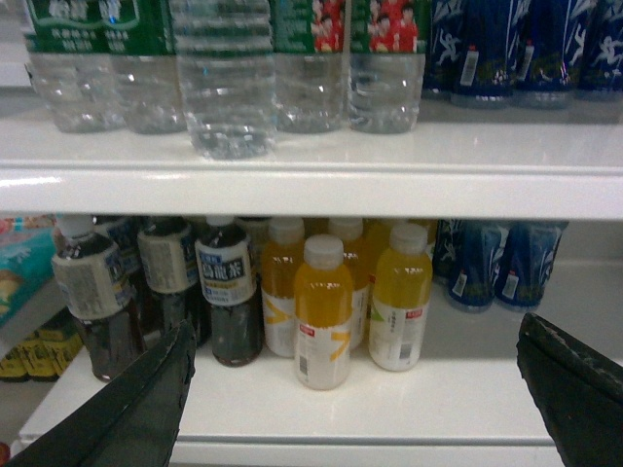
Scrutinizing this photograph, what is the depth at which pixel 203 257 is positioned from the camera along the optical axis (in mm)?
417

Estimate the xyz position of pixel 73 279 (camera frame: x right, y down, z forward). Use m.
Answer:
(-0.251, 0.039, 0.395)

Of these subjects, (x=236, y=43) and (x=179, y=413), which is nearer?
(x=179, y=413)

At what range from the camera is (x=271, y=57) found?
265 millimetres

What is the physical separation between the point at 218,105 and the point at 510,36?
1.128 ft

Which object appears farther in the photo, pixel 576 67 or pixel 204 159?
pixel 576 67

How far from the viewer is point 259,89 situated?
0.860 feet

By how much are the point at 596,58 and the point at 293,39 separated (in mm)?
424

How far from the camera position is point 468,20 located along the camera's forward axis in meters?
0.43

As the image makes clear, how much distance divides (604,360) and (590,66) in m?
0.56

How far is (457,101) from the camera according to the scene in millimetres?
466

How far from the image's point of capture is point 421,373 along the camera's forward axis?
0.49 metres

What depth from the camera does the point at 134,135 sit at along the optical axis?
12.98 inches

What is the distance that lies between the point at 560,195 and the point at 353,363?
12.93 inches

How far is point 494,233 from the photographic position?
538 mm

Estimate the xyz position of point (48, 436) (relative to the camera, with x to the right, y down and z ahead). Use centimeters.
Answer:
(-4.5, 3.3, 6.5)

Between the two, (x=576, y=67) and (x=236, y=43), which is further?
(x=576, y=67)
